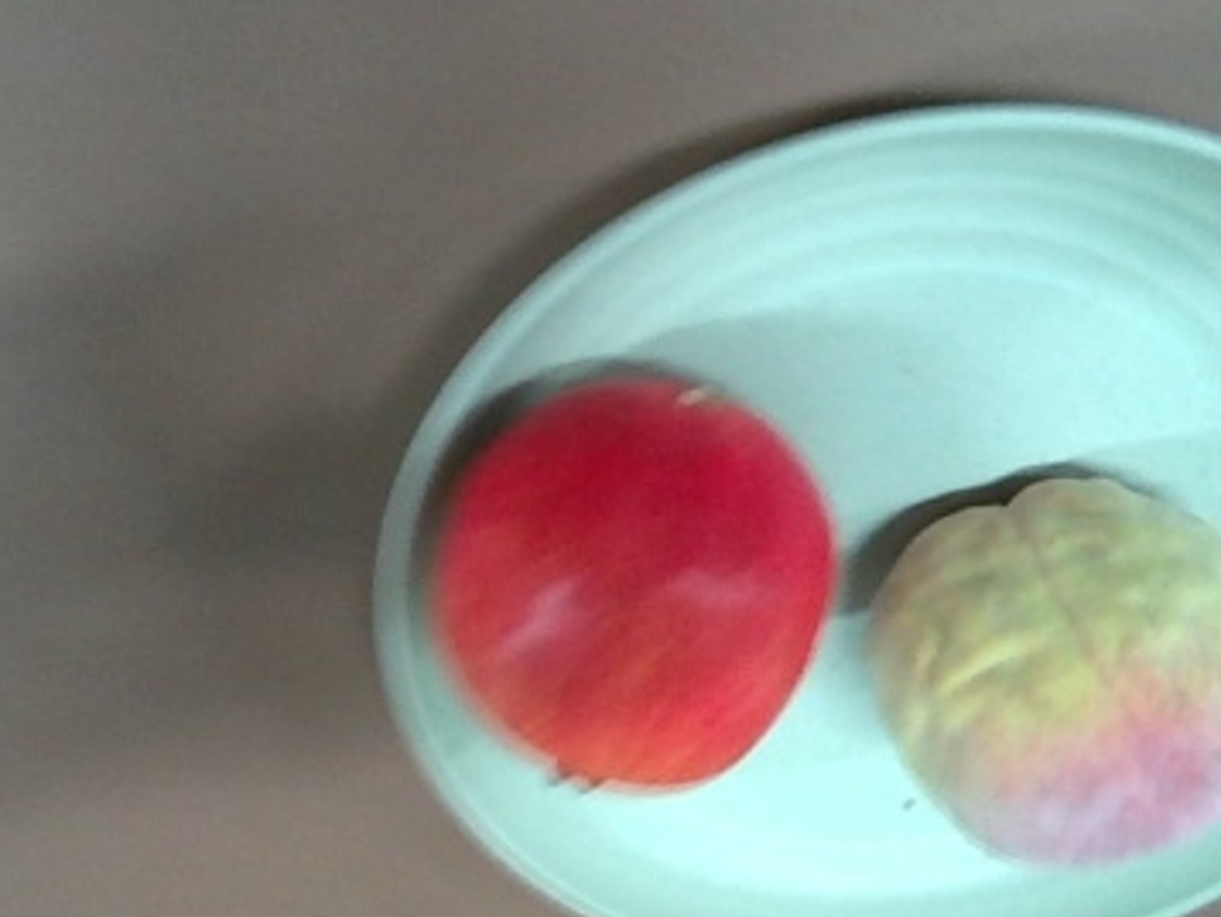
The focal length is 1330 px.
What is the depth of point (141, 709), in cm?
33.7
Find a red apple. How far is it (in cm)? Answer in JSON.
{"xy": [631, 569], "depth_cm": 22.1}
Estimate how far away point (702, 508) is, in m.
0.22
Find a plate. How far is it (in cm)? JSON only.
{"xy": [959, 295], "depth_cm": 25.8}
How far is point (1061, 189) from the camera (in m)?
0.24
